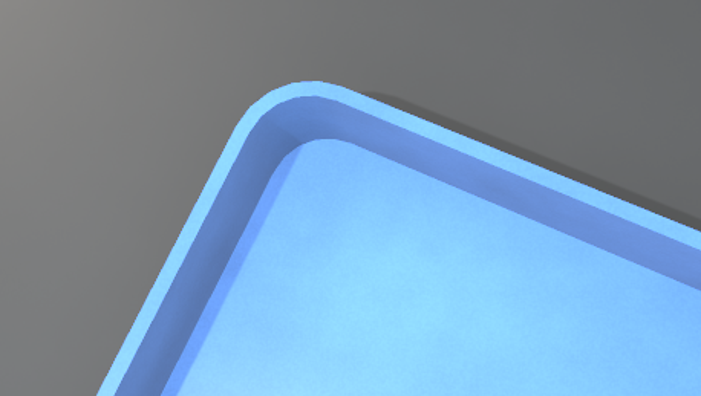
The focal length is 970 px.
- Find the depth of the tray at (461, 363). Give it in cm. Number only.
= 26.7
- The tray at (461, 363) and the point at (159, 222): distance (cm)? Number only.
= 9.7
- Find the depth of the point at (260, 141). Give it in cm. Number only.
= 26.2
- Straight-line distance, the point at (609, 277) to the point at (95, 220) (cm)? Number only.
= 15.0
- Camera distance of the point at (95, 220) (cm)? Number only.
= 29.1
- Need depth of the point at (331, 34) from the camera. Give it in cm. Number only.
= 29.8
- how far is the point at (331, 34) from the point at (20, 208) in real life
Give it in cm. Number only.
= 11.1
